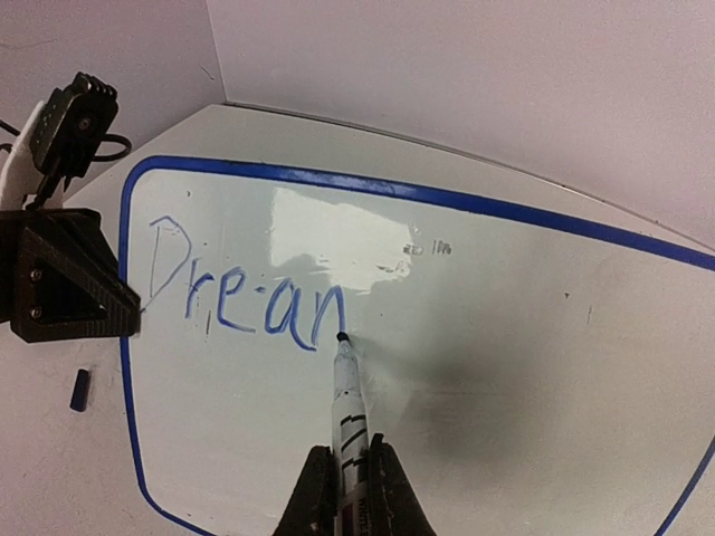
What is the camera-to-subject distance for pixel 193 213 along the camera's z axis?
143mm

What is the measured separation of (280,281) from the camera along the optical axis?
0.140m

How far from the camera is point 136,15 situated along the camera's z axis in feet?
1.658

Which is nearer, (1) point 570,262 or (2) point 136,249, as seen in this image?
(1) point 570,262

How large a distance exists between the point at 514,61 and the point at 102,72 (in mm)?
645

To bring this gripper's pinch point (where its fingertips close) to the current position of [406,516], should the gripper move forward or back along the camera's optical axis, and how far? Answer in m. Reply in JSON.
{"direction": "back", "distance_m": 0.033}

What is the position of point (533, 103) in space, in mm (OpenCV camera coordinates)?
(247, -223, 443)

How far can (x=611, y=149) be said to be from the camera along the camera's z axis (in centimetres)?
41.4

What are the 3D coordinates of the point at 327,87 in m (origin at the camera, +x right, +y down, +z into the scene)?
(-0.036, -0.316, 0.619)

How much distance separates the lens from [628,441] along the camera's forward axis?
12.3cm

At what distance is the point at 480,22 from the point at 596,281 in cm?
44.5

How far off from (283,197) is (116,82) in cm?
63.9

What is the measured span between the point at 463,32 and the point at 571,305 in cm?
46.0

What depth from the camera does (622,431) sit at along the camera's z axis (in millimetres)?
123

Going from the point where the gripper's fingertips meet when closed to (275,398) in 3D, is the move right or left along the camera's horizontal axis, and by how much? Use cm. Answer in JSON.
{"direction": "left", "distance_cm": 3.2}

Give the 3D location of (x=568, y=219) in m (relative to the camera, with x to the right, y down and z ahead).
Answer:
(0.072, -0.016, 0.112)

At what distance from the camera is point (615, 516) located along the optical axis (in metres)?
0.130

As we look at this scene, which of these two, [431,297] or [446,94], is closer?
[431,297]

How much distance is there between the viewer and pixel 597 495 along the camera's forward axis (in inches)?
5.13

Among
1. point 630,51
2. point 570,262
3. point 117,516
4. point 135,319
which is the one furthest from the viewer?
point 630,51

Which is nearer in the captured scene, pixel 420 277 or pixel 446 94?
pixel 420 277

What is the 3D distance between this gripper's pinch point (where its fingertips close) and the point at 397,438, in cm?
5.4

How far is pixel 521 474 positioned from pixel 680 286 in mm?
99

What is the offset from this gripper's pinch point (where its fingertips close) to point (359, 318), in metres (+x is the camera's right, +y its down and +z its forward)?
(0.001, -0.034, 0.042)

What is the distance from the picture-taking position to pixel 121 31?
49.7 cm

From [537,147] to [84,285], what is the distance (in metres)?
0.544

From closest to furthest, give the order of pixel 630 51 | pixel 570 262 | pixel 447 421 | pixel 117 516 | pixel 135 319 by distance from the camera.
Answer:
pixel 570 262
pixel 447 421
pixel 135 319
pixel 117 516
pixel 630 51
